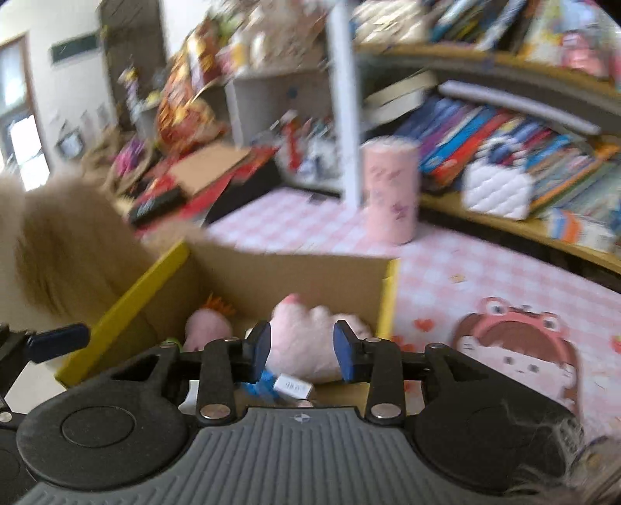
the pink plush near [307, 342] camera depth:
9.9 in
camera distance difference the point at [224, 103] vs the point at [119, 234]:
20.6 in
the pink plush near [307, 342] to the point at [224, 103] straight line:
33.5 in
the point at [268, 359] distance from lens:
10.0 in
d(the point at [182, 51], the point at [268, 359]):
37.4 in
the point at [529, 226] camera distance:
16.0 in
